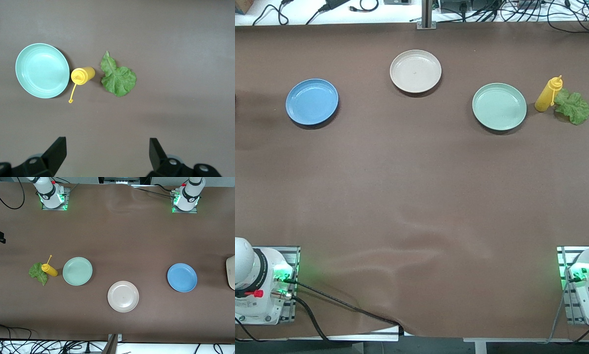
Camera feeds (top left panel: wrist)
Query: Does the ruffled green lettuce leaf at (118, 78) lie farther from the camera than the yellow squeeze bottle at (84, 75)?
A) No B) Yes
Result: B)
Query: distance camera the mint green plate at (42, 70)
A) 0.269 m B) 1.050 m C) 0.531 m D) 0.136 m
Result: C)
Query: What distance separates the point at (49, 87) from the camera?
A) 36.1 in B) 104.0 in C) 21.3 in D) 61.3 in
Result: C)
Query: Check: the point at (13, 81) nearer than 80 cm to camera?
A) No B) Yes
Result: B)
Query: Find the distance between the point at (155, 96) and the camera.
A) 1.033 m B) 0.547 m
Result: B)
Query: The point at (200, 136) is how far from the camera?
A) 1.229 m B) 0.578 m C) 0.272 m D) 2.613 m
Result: B)
